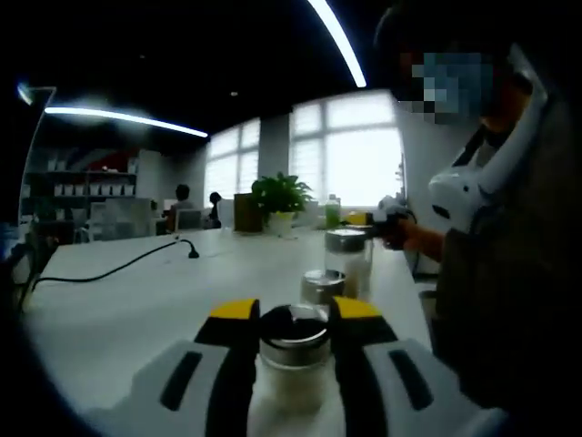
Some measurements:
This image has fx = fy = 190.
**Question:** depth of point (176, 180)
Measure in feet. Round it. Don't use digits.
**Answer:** Fifteen feet

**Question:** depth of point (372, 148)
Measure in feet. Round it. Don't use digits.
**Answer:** Eight feet

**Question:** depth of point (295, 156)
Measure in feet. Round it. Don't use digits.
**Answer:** Ten feet

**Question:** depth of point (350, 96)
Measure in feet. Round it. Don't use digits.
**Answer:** Eight feet

